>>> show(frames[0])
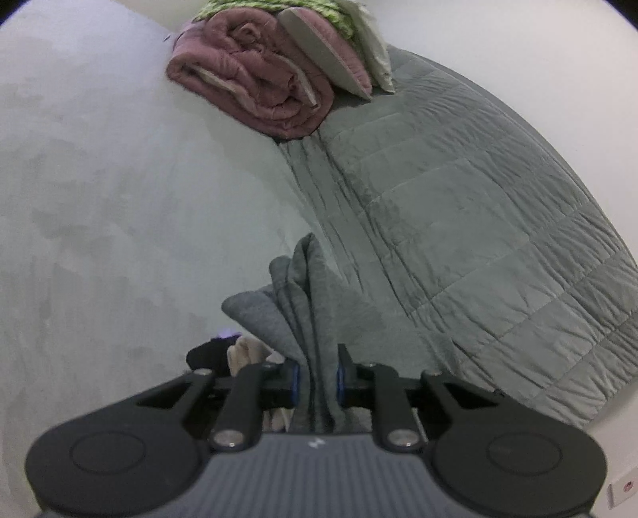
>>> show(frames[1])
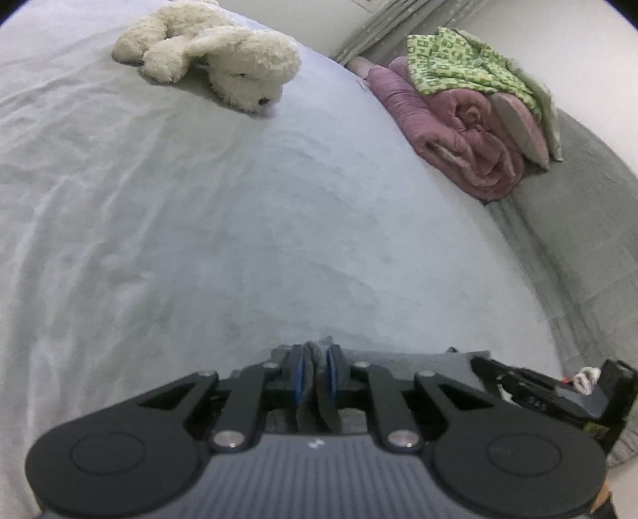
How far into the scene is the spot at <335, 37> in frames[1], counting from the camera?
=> The depth is 1717 millimetres.
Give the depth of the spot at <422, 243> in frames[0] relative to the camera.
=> 577 millimetres, roughly.
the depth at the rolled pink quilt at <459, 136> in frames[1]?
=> I'd say 778 millimetres.
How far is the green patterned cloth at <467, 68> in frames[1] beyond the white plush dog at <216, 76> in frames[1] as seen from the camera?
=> My estimate is 411 millimetres.
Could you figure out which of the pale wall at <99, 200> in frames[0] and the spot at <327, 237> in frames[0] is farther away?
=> The spot at <327, 237> in frames[0] is the farther one.
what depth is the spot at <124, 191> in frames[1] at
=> 176 millimetres, roughly.
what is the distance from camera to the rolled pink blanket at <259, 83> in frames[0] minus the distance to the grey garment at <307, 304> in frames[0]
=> 563 millimetres behind.
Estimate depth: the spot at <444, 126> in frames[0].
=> 688 millimetres.
